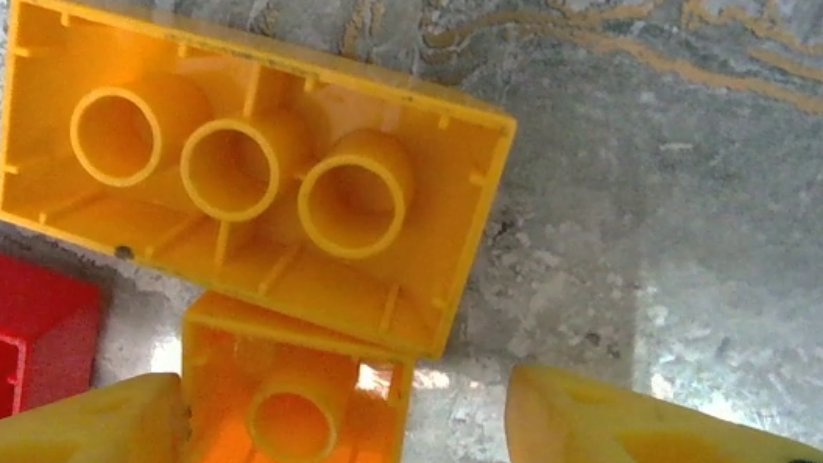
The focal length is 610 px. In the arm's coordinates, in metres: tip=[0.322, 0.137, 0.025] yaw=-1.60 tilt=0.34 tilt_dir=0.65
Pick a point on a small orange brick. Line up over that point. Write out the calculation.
Small orange brick: at (292, 434)
Going straight down, the gripper lands at: (347, 399)
Error right in the picture ~ -0.008 m
Error up in the picture ~ -0.003 m
Picture right, in the arm's axes = (cos(yaw), sin(yaw)) = (cos(-1.60), sin(-1.60)) = (-0.029, -1.000)
Picture up, in the arm's axes = (-sin(yaw), cos(yaw)) = (1.000, -0.029)
Move = error right * picture right + error up * picture up = -0.008 * (-0.029, -1.000) + (-0.003) * (1.000, -0.029) = (-0.003, 0.008) m
Target = tip + move = (0.322, 0.137) + (-0.003, 0.008) = (0.319, 0.145) m
Distance to move = sqrt((-0.003)**2 + 0.008**2) = 0.009 m
Lined up to begin with (within 0.02 m)? 0.009 < 0.02, so yes
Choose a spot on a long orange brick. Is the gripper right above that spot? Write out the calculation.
Long orange brick: at (253, 184)
Going straight down, the gripper lands at: (347, 399)
Error right in the picture ~ -0.013 m
Error up in the picture ~ 0.034 m
Picture right, in the arm's axes = (cos(yaw), sin(yaw)) = (cos(-1.60), sin(-1.60)) = (-0.029, -1.000)
Picture up, in the arm's axes = (-sin(yaw), cos(yaw)) = (1.000, -0.029)
Move = error right * picture right + error up * picture up = -0.013 * (-0.029, -1.000) + 0.034 * (1.000, -0.029) = (0.034, 0.012) m
Target = tip + move = (0.322, 0.137) + (0.034, 0.012) = (0.356, 0.149) m
Distance to move = sqrt(0.034**2 + 0.012**2) = 0.036 m
Lined up (within 0.02 m)? 0.036 >= 0.02, so no
